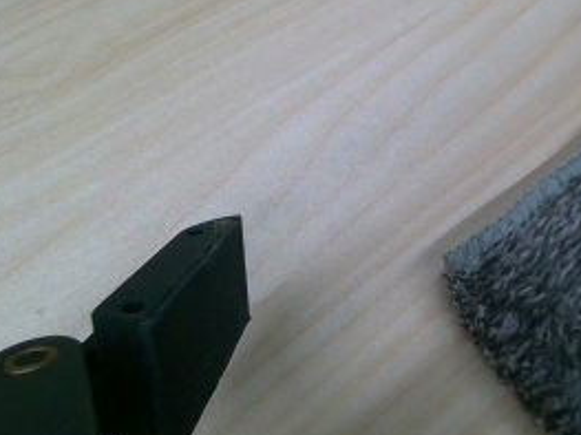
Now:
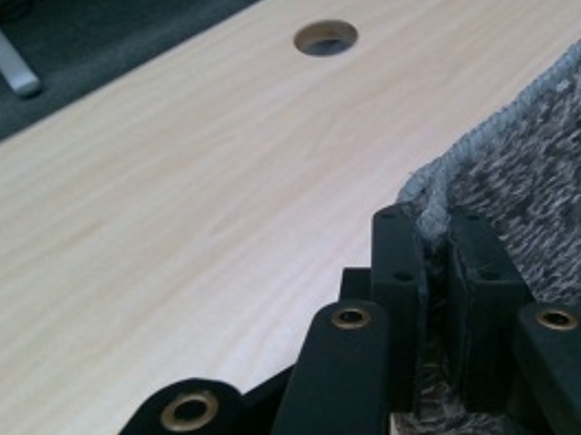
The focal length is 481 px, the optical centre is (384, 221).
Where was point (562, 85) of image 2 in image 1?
moved
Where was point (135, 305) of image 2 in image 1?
[119, 29]
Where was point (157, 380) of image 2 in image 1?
[148, 155]
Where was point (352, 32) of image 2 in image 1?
out of view
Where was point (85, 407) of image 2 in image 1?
[19, 172]
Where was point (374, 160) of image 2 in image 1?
out of view
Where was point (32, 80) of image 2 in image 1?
out of view
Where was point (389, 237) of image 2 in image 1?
on the gripper
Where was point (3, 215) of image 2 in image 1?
out of view
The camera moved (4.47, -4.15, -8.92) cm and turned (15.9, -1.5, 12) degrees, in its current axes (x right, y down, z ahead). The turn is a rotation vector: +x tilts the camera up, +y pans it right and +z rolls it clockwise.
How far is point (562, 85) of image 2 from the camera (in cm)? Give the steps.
In image 1: it moved, so can't triangulate
Depth by eye ≈ 11.5 cm
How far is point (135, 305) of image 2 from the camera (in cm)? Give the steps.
In image 1: (119, 29)
Lens distortion: small
Without the rotation = (119, 29) rotated by (-15.9, 1.5, -12) degrees = (130, 225)
Disparity in y = 225 − 305 = -80 px
Pixels from centre = 225 − 221 = 4 px
Depth = (focal length × move down − pixels from centre × move ahead) ÷ disparity = (481 × (-4.15) − 4 × (-8.92)) ÷ (-80) = (-1996.15 − (-35.68)) ÷ (-80) = -1960.47 ÷ (-80) = 24.5 cm
